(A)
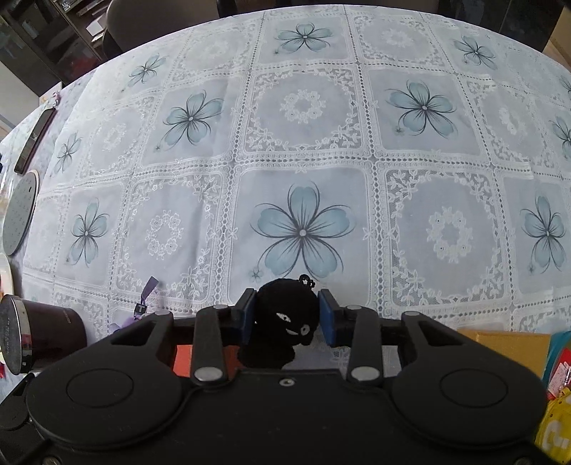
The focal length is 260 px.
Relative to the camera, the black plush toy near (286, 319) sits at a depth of 130 mm.
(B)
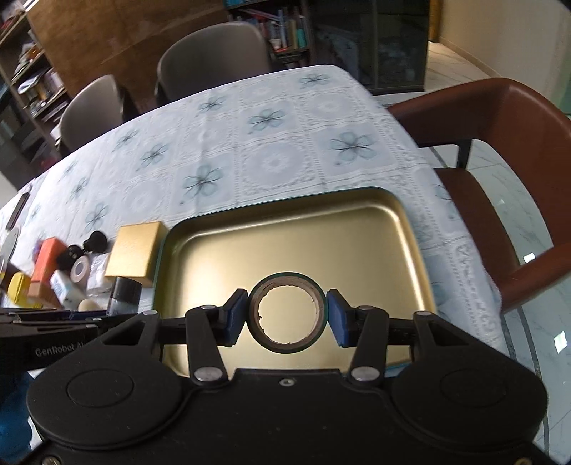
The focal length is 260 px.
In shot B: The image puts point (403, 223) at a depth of 299 mm.
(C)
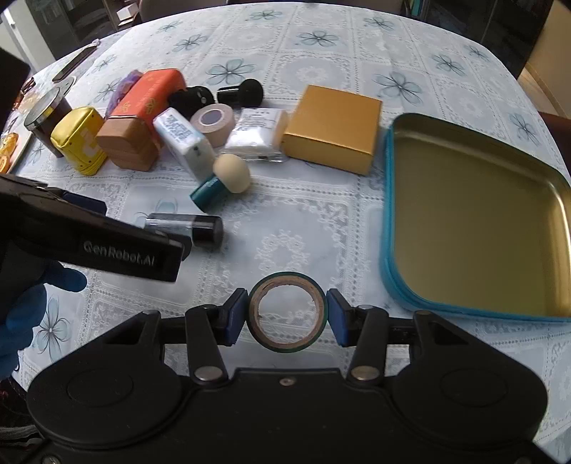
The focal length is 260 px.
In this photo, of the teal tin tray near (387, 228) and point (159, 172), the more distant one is point (159, 172).
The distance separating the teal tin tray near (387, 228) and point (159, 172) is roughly 245 mm.
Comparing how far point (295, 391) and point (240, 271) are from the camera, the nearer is point (295, 391).
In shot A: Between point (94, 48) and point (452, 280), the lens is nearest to point (452, 280).
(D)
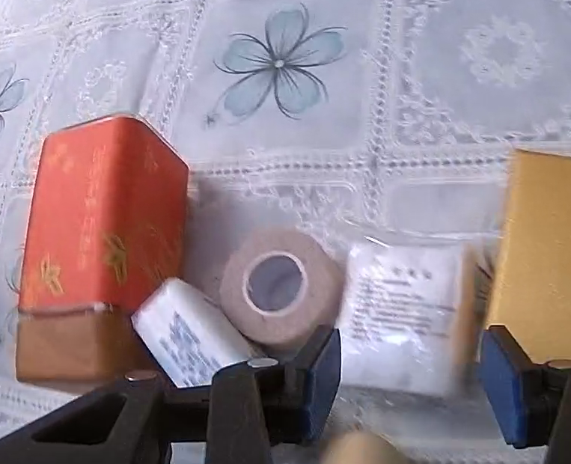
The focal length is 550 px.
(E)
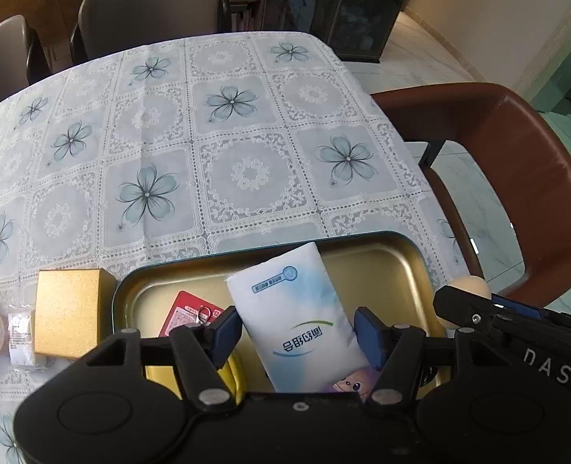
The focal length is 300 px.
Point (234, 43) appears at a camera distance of 473 mm.
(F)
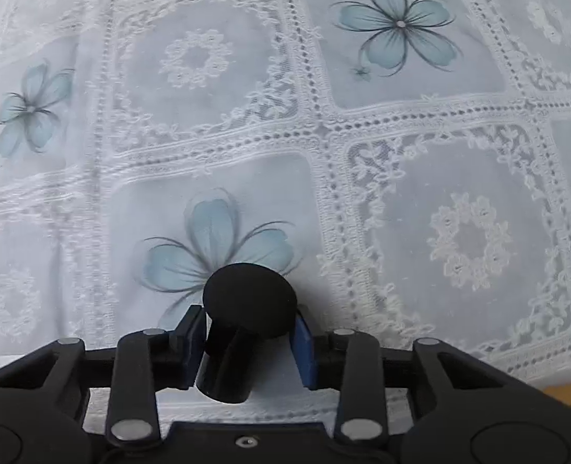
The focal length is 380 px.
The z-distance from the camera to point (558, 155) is 182 mm.
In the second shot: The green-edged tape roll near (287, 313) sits 285 mm from the camera.
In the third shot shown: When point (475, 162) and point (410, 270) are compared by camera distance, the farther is point (475, 162).
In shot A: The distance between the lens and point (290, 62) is 273 mm.
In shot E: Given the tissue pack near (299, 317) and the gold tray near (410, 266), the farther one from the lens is the gold tray.
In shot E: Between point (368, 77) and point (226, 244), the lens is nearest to point (226, 244).
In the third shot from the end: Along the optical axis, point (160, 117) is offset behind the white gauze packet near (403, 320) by 120 mm.
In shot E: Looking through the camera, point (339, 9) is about 1421 mm away.
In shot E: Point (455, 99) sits 567 mm from the camera.
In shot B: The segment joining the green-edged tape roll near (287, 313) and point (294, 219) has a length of 124 mm.
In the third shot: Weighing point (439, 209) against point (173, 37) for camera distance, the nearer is point (439, 209).
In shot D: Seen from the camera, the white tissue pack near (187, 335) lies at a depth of 211 mm.
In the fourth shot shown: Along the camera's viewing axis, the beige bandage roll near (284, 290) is 236 mm out.
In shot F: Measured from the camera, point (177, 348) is 106 mm away.
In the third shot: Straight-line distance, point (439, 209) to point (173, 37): 612 mm.
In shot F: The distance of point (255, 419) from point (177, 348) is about 84 mm.
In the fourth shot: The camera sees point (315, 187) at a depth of 274 mm.
